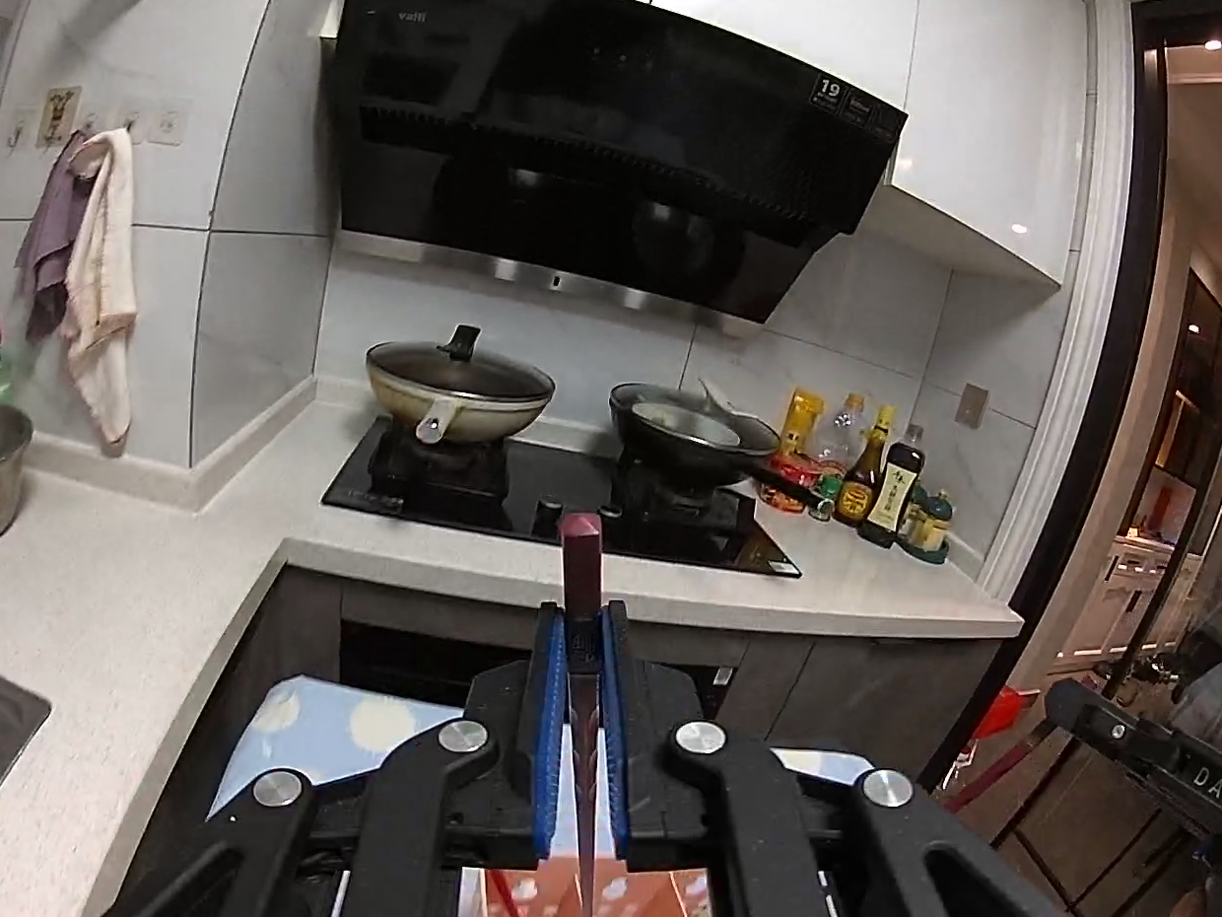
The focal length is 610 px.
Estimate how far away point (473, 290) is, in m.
1.195
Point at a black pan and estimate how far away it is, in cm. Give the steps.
Pixel: (692, 463)
Edges: (705, 489), (735, 414)
Size in the image = sqrt((735 - 705)^2 + (489 - 414)^2) = 81 px
Real size: about 14.0 cm
Distance from the camera = focal length * real size / size in the image = 610 * 14.0 / 81 = 105.4 cm
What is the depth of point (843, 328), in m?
1.326
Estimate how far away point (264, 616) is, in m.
0.668
